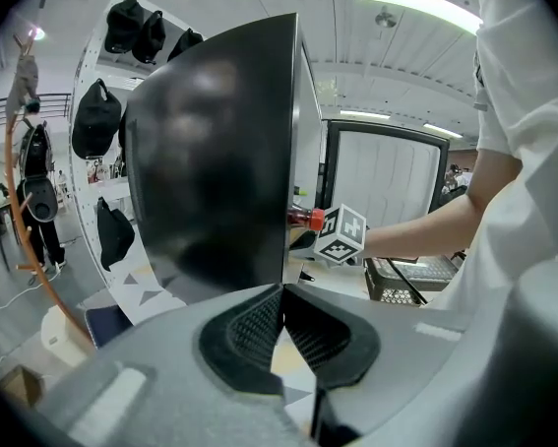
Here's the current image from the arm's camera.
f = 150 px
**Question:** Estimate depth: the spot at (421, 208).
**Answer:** 15.2 inches

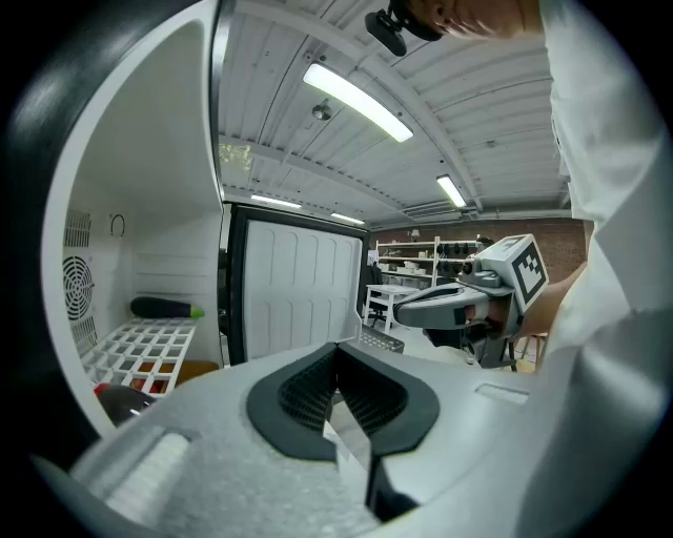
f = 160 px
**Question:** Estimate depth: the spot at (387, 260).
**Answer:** 200.6 inches

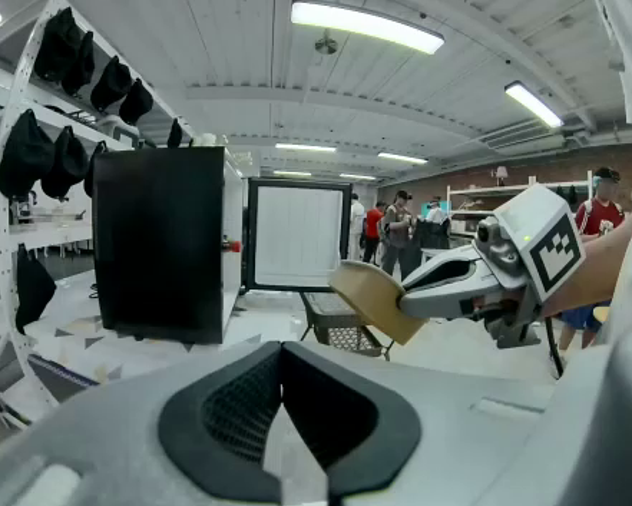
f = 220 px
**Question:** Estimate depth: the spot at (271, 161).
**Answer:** 178.8 inches

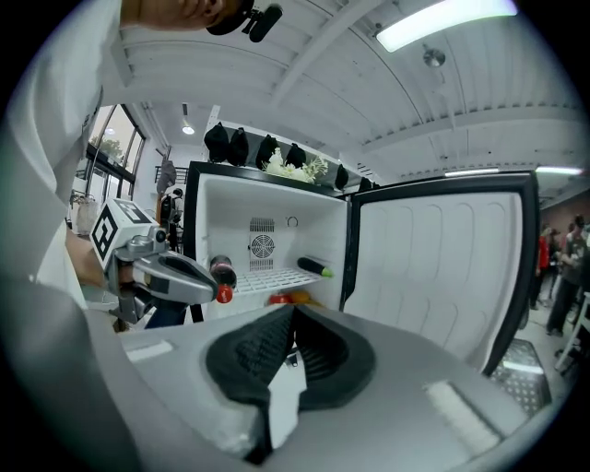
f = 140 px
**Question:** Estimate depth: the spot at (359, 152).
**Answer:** 101.2 inches

